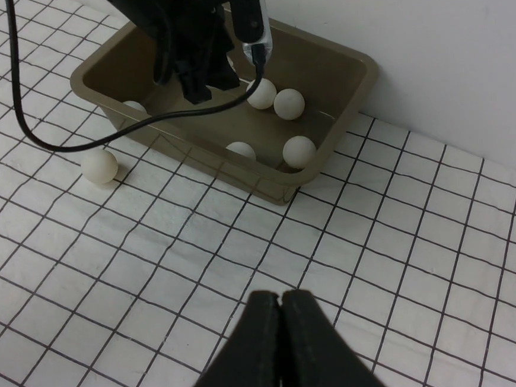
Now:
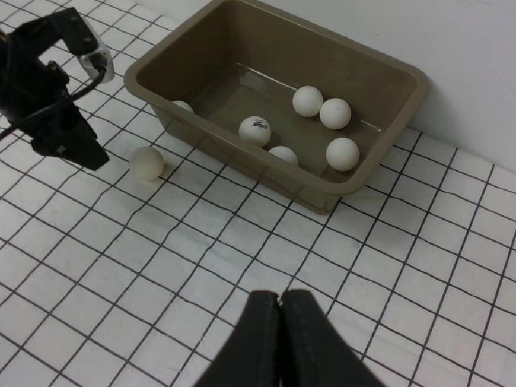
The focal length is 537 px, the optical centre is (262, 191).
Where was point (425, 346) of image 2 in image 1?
[387, 327]
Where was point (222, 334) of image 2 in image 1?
[186, 332]
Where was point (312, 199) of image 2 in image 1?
[270, 190]
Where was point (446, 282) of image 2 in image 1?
[405, 263]
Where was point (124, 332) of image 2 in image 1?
[85, 339]
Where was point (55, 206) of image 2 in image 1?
[7, 216]
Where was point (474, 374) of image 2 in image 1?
[435, 350]
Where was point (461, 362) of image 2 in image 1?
[422, 339]
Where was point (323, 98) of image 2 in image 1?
[276, 90]
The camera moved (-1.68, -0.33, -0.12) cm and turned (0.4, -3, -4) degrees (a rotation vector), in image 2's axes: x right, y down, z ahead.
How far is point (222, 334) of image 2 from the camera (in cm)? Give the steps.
Match in image 1: (186, 332)
Lens distortion: small
With the camera's turn undone = (186, 332) rotated by (-0.4, 3, 4) degrees = (205, 330)
Shift in x = 205 - 222 = -17 px
Pixels from centre = 205 - 262 = -57 px
Depth = (focal length * move right - pixels from centre * move ahead) / shift = (537 * (-1.68) - (-57) * (-0.12)) / (-17) = (-902.16 - 6.84) / (-17) = -909 / (-17) = 53.5 cm
